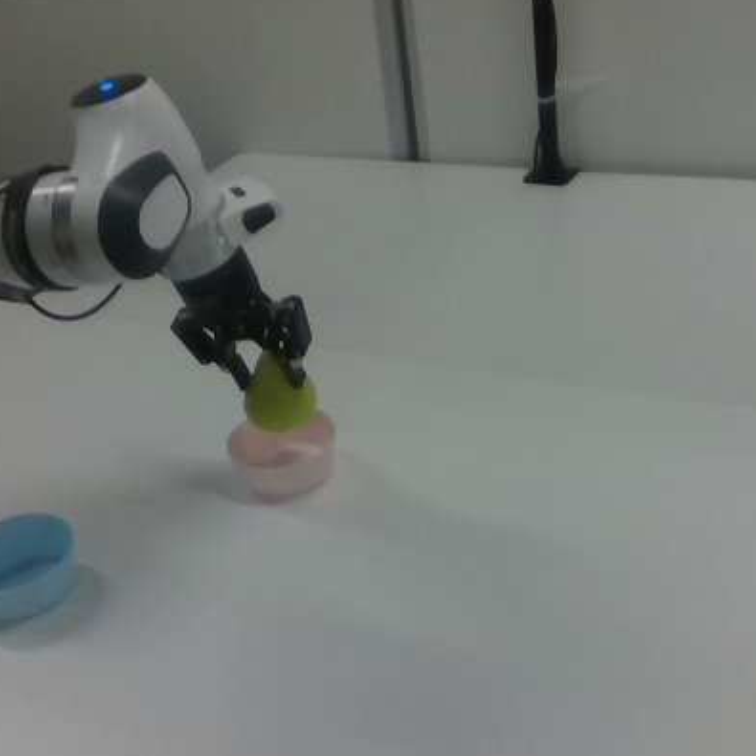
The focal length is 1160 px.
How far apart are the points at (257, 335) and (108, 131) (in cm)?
26.4
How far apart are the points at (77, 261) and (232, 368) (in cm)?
27.8
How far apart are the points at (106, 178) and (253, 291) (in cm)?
21.6
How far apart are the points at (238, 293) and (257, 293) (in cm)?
2.6
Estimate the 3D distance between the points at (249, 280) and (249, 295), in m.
0.014
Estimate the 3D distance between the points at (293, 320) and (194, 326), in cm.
11.6
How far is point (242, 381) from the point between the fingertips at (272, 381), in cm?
3.2
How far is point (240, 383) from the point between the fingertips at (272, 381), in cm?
3.4
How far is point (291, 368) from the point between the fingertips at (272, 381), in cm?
4.3
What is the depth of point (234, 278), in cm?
108.2
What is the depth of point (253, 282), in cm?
110.6
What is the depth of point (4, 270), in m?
0.971
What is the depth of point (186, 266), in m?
1.050
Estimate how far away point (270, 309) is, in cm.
111.9
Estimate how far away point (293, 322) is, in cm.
111.4
